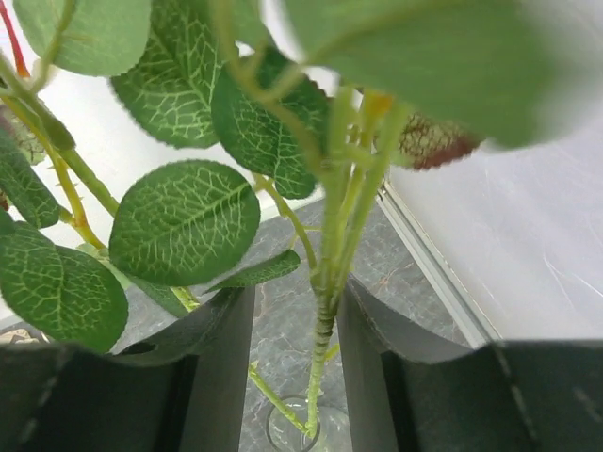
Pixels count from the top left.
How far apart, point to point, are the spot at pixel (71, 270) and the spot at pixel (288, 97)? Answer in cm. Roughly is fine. 7 centimeters
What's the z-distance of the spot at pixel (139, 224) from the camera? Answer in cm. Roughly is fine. 10 centimeters
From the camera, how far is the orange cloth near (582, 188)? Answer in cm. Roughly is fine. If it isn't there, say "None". None
